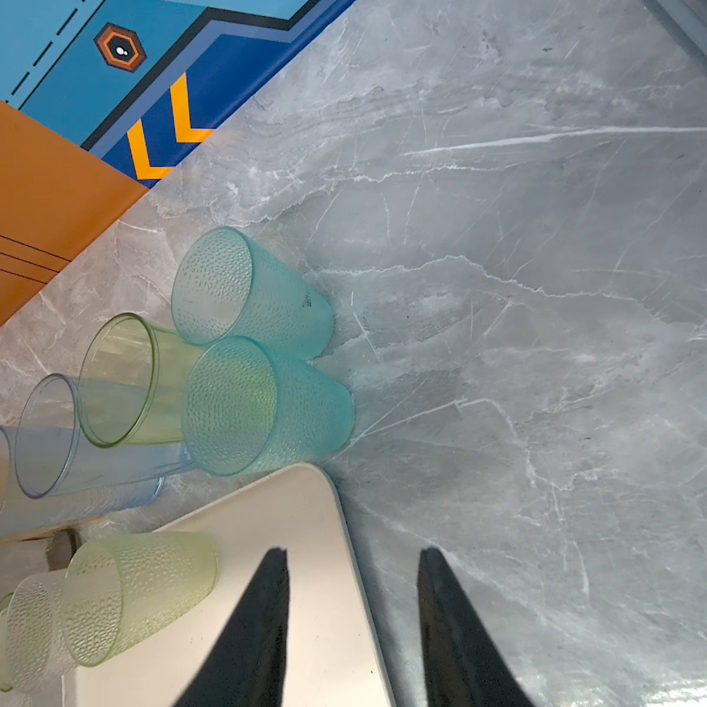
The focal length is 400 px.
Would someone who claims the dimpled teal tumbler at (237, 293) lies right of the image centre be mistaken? Yes.
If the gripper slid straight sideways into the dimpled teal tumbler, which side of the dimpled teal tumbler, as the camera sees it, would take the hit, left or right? Right.
